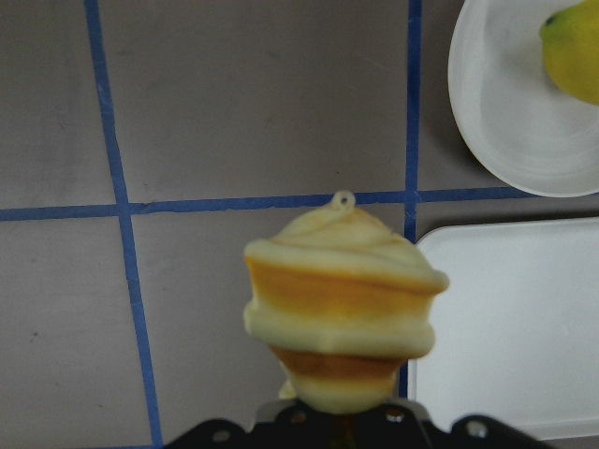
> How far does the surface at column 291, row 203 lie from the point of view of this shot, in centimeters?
roughly 36.2 cm
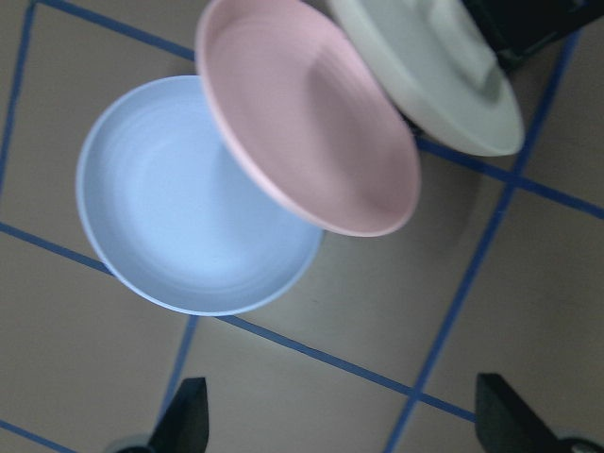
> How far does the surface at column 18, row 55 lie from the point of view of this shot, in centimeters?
roughly 43.5 cm
